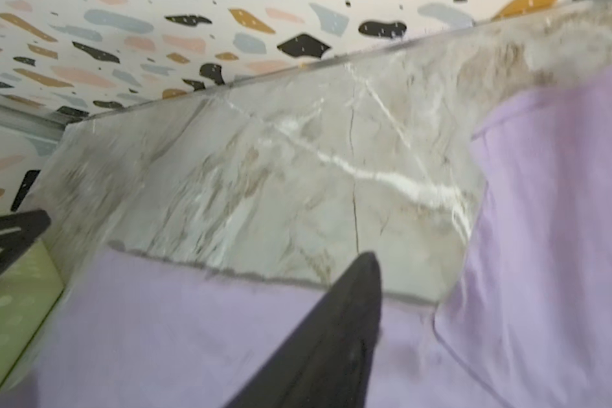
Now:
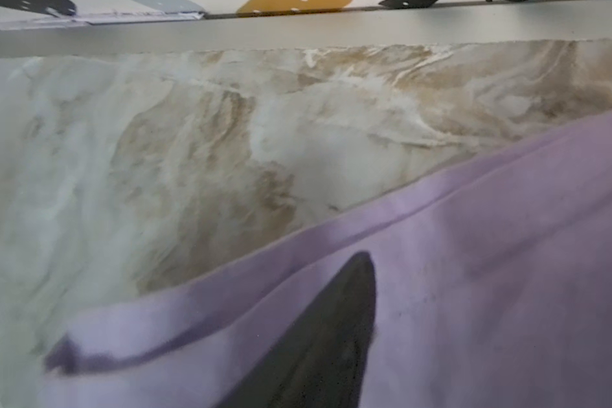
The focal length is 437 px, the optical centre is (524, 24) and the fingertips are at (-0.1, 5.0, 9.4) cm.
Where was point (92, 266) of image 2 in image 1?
[461, 126]
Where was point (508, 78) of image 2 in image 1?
out of view
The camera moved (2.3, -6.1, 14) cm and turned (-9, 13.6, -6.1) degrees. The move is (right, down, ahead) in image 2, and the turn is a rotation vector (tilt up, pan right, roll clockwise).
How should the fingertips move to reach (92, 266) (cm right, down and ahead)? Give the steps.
Match in image 1: (461, 126)
Lens distortion: small
Without the rotation = (461, 126) rotated by (9, -13.6, 6.1) degrees = (344, 47)
Parallax in x = 344 - 92 = 252 px
Pixels from centre = 344 - 524 = -180 px
Depth = (focal length * move right - pixels from centre * move ahead) / parallax = (437 * 2.3 - (-180) * 14) / 252 = (1005.1 - (-2520)) / 252 = 3525.1 / 252 = 14.0 cm
Right of the camera: about -13.9 cm
Down from the camera: about 7.3 cm
From the fingertips = (right, down, depth) - fingertips = (-13.9, 7.3, 14.0) - (-0.1, 5.0, 9.4) = (-13.8, 2.3, 4.6) cm
Is that point where the fingertips would close? no
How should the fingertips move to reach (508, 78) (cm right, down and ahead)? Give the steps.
Match in image 1: out of view, so can't triangulate
Estimated depth: about 13.2 cm
Right of the camera = (x - centre x) * depth / focal length = (508 - 524) * 13.2 / 437 = -0.5 cm
Down from the camera = (y - centre y) * depth / focal length = (78 - 24) * 13.2 / 437 = 1.6 cm
From the fingertips = (right, down, depth) - fingertips = (-0.5, 1.6, 13.2) - (-0.1, 5.0, 9.4) = (-0.4, -3.4, 3.8) cm
Is that point where the fingertips would close? no
